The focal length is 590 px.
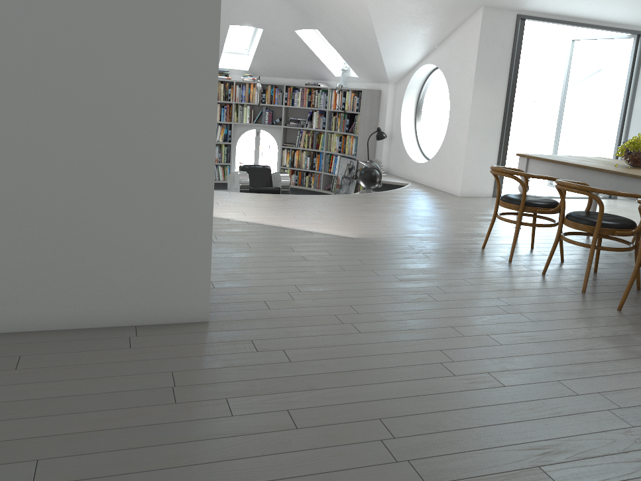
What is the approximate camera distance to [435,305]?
3.58m

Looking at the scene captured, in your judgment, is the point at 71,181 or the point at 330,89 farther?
the point at 330,89

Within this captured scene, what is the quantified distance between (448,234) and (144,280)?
3354 millimetres

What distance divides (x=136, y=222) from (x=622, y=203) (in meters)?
7.71

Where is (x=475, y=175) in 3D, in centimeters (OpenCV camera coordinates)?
(209, -87, 791)

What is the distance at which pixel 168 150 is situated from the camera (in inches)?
109

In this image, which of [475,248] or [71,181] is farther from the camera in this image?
[475,248]

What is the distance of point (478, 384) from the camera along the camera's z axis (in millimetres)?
2606

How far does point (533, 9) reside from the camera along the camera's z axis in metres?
7.50

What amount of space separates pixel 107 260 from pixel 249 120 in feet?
28.1

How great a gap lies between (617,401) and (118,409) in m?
2.05

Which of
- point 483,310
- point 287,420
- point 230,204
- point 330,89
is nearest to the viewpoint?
point 287,420

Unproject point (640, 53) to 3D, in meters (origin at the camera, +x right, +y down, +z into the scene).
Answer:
(4.54, -2.65, 8.29)

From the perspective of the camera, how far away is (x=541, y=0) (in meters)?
7.29

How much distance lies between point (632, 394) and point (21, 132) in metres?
2.92

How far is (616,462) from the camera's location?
211 cm

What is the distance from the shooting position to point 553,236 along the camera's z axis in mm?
5792

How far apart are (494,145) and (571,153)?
72.2 feet

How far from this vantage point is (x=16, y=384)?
231 cm

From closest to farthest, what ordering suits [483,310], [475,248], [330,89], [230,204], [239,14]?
[483,310] → [475,248] → [230,204] → [239,14] → [330,89]

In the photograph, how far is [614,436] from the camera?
228 centimetres

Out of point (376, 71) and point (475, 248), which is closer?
point (475, 248)

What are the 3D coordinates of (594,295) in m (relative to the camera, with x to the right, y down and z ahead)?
(1.86, 0.37, 4.01)
